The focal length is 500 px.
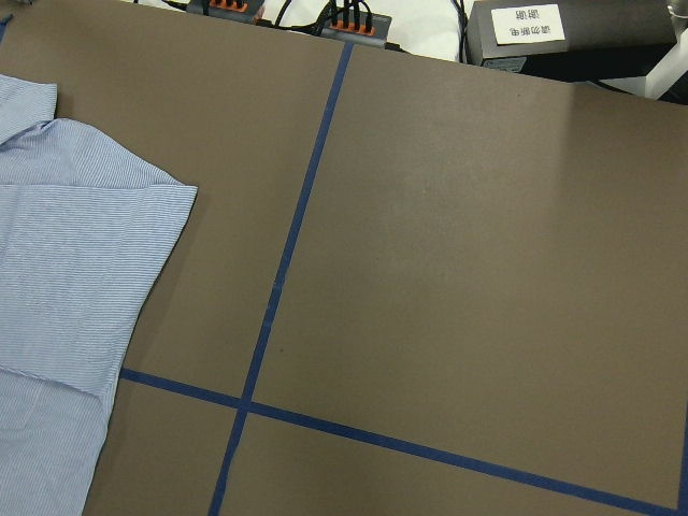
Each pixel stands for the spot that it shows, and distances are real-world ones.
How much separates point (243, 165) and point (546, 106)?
1.069ft

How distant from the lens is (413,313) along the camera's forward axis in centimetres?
48.1

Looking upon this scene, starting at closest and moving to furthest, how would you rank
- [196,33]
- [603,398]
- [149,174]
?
[603,398], [149,174], [196,33]

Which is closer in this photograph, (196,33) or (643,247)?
(643,247)

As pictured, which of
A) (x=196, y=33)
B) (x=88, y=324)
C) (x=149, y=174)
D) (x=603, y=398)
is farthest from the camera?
(x=196, y=33)

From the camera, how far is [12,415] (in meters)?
0.47

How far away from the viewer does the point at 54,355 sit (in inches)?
18.89

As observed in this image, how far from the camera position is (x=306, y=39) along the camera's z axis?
1.822ft

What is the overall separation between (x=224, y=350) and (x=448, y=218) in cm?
25.7

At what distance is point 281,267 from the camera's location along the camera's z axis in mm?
497

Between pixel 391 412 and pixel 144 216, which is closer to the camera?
pixel 391 412

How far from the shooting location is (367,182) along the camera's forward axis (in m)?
0.51

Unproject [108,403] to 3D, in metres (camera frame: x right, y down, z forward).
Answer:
(-0.222, 0.138, 0.466)

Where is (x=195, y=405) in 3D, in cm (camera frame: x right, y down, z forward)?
(-14.2, 14.1, 46.8)

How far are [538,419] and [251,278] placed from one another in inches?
11.85

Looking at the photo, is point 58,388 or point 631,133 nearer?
point 58,388

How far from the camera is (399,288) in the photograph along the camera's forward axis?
0.49 metres

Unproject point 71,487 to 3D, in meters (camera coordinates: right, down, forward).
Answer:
(-0.250, 0.211, 0.453)

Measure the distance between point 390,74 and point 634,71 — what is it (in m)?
0.32

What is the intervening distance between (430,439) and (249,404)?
0.17 meters

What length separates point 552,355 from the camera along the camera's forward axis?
1.530 feet

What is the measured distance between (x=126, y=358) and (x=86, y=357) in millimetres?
36

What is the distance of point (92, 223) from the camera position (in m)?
0.51
